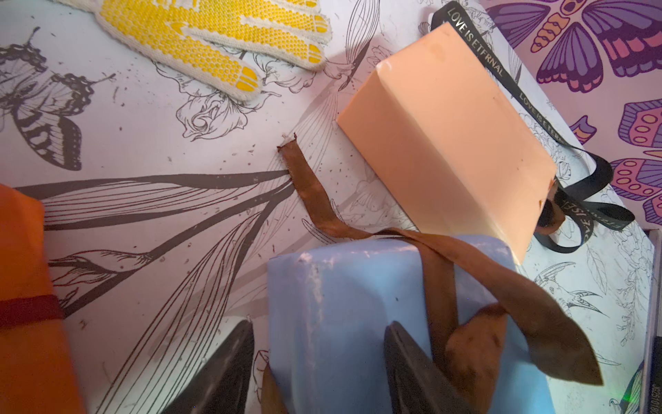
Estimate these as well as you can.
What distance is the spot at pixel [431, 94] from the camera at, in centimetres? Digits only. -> 17.5
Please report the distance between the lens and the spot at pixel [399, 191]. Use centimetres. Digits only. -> 20.7
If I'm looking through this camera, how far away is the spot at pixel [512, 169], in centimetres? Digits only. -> 18.9
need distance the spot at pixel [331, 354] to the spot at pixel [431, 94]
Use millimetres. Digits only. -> 177
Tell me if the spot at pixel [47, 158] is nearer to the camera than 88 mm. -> No.
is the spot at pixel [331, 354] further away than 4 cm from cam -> Yes.
